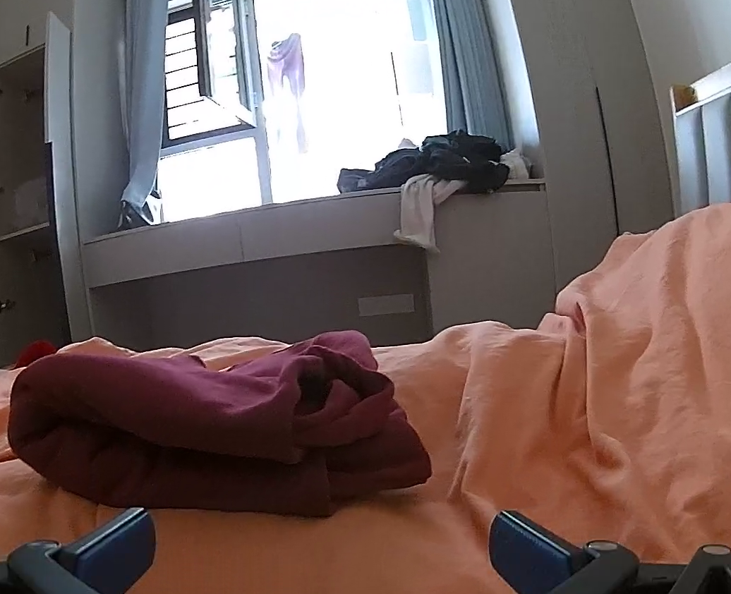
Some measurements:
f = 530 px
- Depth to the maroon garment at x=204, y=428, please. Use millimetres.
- 229 millimetres.
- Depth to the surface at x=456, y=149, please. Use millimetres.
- 1915 millimetres.
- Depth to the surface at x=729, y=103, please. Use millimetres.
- 1030 millimetres.
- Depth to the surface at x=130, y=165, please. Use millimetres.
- 2386 millimetres.
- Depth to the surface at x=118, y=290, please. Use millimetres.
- 2206 millimetres.
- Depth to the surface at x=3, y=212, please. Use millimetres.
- 2085 millimetres.
